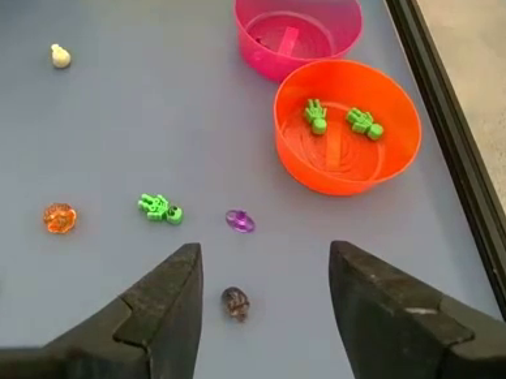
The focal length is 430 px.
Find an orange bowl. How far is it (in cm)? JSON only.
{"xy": [348, 128], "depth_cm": 38.0}
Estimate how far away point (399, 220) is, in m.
0.35
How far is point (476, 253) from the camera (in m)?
0.34
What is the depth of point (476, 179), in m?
0.35
